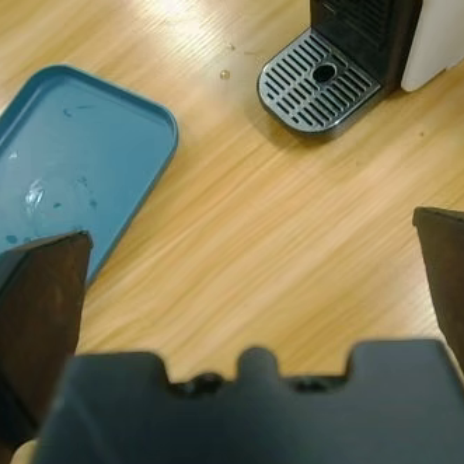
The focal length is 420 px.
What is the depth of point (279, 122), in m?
0.34
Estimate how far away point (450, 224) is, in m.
0.10
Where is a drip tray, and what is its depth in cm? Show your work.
Pixel: (314, 87)
Endpoints: (280, 120), (344, 56)
Apparent size = √((344 - 280)² + (120 - 56)²) = 91 px
Physical size ≈ 7.4 cm
Depth = focal length · physical size / apparent size = 420 · 7.4 / 91 = 34.2 cm
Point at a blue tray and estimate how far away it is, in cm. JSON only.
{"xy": [77, 152], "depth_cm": 37.8}
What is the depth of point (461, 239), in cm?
9.6
